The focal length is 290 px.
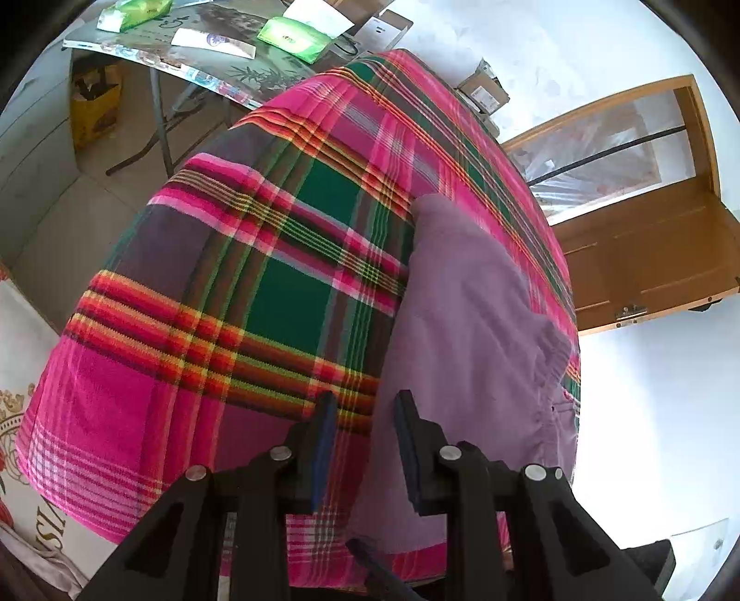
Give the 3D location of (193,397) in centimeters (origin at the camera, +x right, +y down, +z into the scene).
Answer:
(-6.6, 2.8, 9.2)

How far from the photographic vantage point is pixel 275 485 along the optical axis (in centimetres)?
6.5

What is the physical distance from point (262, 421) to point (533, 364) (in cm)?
20.9

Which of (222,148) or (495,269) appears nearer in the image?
(222,148)

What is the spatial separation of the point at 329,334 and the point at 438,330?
5.6cm

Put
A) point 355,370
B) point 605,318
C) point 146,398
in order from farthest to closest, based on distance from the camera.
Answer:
1. point 605,318
2. point 355,370
3. point 146,398

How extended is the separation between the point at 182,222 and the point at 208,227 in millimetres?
13

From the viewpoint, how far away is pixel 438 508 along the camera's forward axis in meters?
0.065

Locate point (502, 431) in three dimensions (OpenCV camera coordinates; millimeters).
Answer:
(92, 72, 166)

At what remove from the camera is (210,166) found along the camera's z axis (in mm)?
109

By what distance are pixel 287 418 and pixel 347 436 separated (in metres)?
0.033

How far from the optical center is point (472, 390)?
157 mm

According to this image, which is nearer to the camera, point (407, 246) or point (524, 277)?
point (407, 246)

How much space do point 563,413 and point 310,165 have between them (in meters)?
0.426

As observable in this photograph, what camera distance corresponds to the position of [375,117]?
0.205m

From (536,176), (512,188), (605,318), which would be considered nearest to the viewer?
(512,188)

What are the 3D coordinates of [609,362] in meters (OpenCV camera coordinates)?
(1.318, 0.203, 1.111)

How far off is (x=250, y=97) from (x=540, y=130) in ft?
4.783

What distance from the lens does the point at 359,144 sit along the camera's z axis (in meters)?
0.181

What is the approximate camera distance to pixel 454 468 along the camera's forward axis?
7.1 centimetres

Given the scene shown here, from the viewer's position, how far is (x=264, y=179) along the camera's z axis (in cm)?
12.8

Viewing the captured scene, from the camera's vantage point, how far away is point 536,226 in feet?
1.654

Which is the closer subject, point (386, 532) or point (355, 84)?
point (386, 532)
